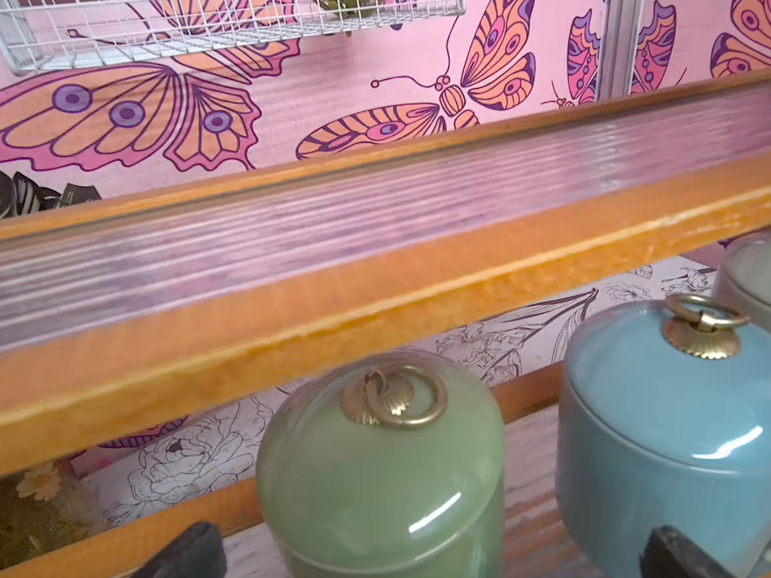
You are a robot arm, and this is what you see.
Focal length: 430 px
Nudge the light blue canister at (690, 403) a little rightward in the picture: are the sage green canister at (380, 457) and the light blue canister at (690, 403) then closer together or further apart?
Answer: further apart
Supposing the image were spun a quarter turn twice, would the light blue canister at (690, 403) lie to the left or right of the sage green canister at (380, 457)?
Answer: left
